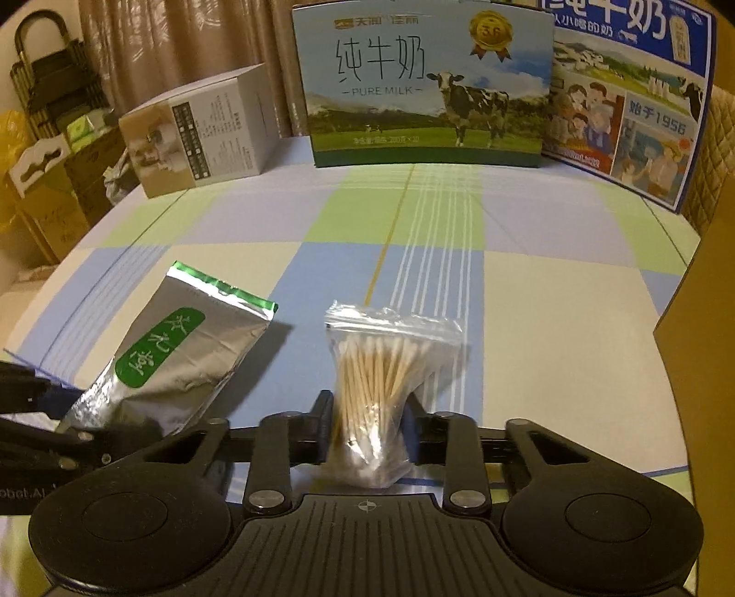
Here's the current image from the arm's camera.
[request] Where in the image do you see any pouch, and how far from the camera (in centimeters)?
[reply] 169,368, 14.8 centimetres
[request] Give a pixel on a grey box, and its distance along the optical axis in centimeters.
[reply] 202,133, 33.7 centimetres
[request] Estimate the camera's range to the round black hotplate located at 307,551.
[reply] no round black hotplate visible
